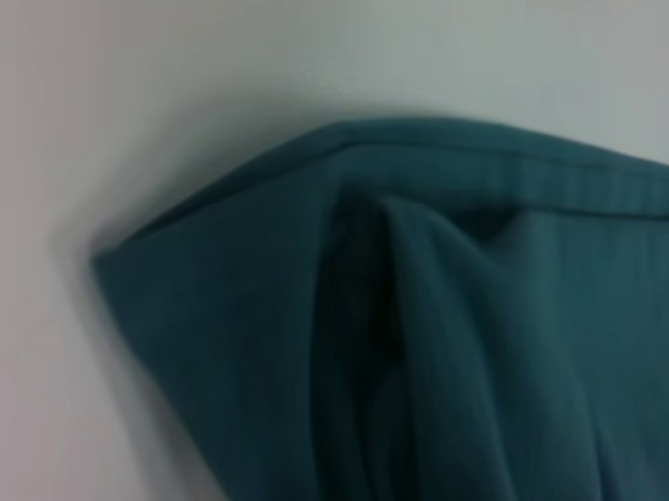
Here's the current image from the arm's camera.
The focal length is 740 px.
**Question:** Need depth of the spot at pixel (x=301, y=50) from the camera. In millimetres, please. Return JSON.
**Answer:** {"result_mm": 202}

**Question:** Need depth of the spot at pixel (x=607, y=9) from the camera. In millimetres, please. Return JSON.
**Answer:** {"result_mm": 351}

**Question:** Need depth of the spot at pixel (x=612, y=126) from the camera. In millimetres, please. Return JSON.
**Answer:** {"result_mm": 349}

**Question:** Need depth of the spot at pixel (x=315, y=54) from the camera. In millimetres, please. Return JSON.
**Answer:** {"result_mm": 205}

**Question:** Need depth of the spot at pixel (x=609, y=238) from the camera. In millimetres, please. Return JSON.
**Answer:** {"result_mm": 334}

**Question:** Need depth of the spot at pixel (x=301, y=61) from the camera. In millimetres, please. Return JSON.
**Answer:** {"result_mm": 202}

